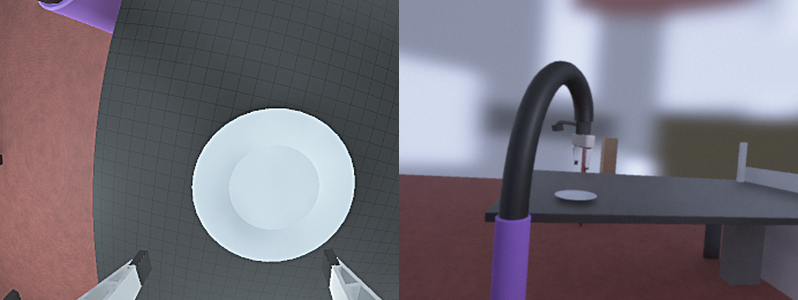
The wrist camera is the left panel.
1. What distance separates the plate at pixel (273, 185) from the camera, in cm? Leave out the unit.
27
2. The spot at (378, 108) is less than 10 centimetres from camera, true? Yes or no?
No
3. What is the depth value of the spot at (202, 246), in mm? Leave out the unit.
301
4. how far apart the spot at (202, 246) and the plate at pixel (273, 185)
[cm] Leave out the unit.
11
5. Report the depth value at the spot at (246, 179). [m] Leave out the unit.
0.27
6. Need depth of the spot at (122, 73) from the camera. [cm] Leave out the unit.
27
